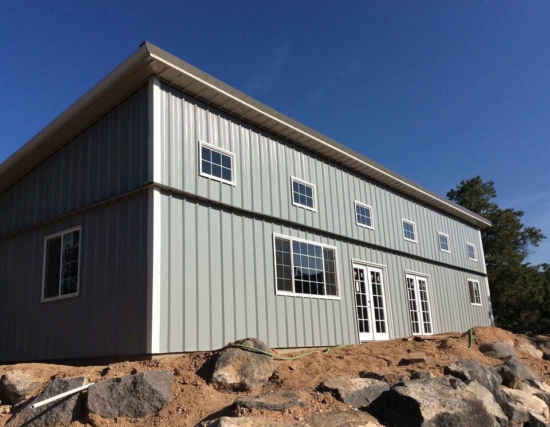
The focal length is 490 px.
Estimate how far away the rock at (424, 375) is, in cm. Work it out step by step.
Edges: (410, 378), (435, 376)
True size ~ 36.7 cm
Size in the image = sqrt((435 - 410)**2 + (378 - 376)**2) = 25 px
Depth = focal length * true size / size in the image = 490 * 36.7 / 25 = 719.3 cm
